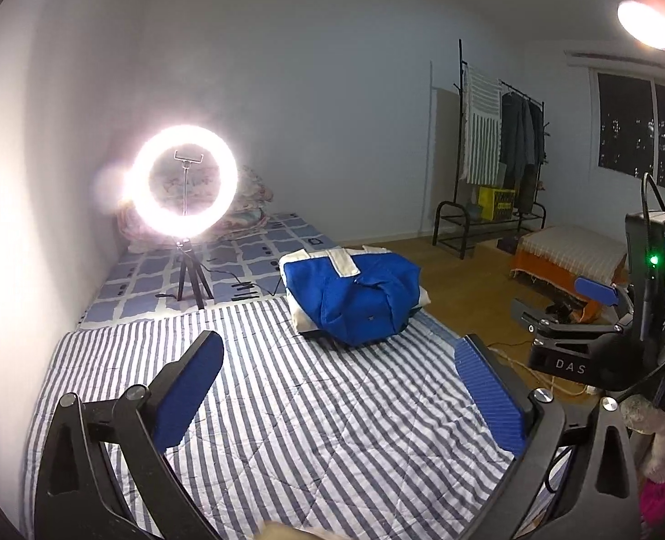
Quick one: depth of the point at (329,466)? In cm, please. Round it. 35
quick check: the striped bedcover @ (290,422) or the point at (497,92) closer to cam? striped bedcover @ (290,422)
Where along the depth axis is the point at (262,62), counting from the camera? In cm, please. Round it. 131
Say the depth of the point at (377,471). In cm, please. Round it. 34
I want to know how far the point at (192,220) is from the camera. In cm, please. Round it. 61
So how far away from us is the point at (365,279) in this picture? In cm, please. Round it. 66
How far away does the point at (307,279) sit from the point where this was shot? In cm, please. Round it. 65
